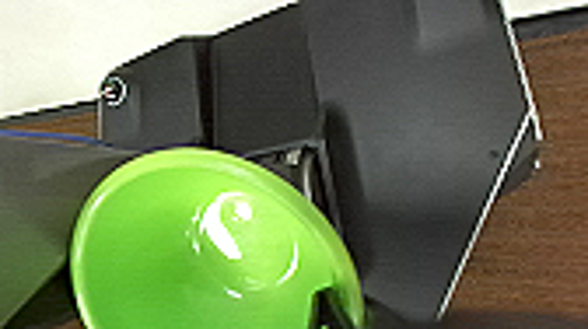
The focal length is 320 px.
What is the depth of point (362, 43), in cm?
40.6
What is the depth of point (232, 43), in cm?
53.8
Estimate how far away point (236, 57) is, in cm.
52.9
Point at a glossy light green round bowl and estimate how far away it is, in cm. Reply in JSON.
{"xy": [208, 250], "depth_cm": 17.1}
